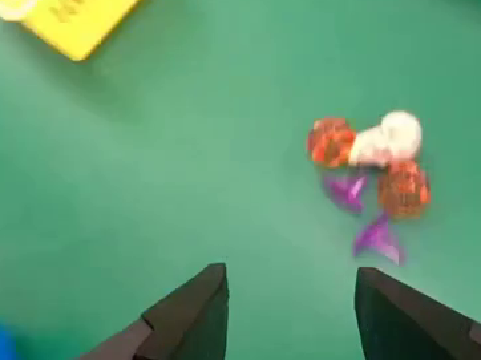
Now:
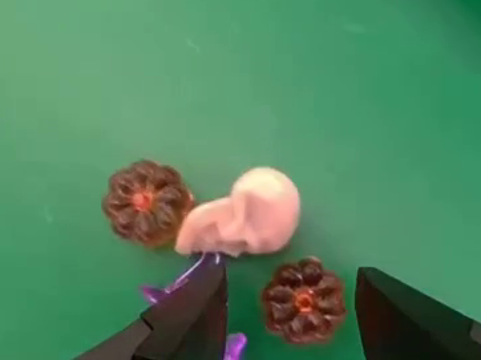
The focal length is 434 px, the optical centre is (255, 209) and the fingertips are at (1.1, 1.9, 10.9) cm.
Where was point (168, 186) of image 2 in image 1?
[340, 130]
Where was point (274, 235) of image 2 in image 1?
[407, 148]
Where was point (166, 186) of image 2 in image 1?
[340, 130]
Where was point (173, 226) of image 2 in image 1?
[345, 150]
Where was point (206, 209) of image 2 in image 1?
[366, 134]
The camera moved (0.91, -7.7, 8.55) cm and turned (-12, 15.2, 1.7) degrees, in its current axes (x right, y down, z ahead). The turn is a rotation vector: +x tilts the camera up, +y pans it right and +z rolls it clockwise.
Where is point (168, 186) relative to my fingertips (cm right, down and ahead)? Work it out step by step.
Match in image 1: (340, 130)
Lens distortion: small
Without the rotation = (340, 130) rotated by (12, -15.2, -1.7) degrees = (221, 32)
Parallax in y = 32 - 186 = -154 px
Pixels from centre = 32 - 209 = -177 px
Depth = (focal length * move down - pixels from centre * move ahead) / parallax = (434 * (-7.7) - (-177) * 8.55) / (-154) = (-3341.8 - (-1513.35)) / (-154) = -1828.45 / (-154) = 11.9 cm
Right of the camera = (x - centre x) * depth / focal length = (168 - 255) * 11.9 / 434 = -2.4 cm
Down from the camera = (y - centre y) * depth / focal length = (186 - 209) * 11.9 / 434 = -0.6 cm
Offset = (right, down, depth) - fingertips = (-2.4, -0.6, 11.9) - (1.1, 1.9, 10.9) = (-3.5, -2.5, 1.0) cm
Between the fingers? no
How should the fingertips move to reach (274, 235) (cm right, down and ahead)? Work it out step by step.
Match in image 1: (407, 148)
Lens distortion: small
Without the rotation = (407, 148) rotated by (12, -15.2, -1.7) degrees = (287, 54)
Parallax in y = 54 - 235 = -181 px
Pixels from centre = 54 - 209 = -155 px
Depth = (focal length * move down - pixels from centre * move ahead) / parallax = (434 * (-7.7) - (-155) * 8.55) / (-181) = (-3341.8 - (-1325.25)) / (-181) = -2016.55 / (-181) = 11.1 cm
Right of the camera = (x - centre x) * depth / focal length = (274 - 255) * 11.1 / 434 = 0.5 cm
Down from the camera = (y - centre y) * depth / focal length = (235 - 209) * 11.1 / 434 = 0.7 cm
Offset = (right, down, depth) - fingertips = (0.5, 0.7, 11.1) - (1.1, 1.9, 10.9) = (-0.6, -1.2, 0.2) cm
Between the fingers? maybe
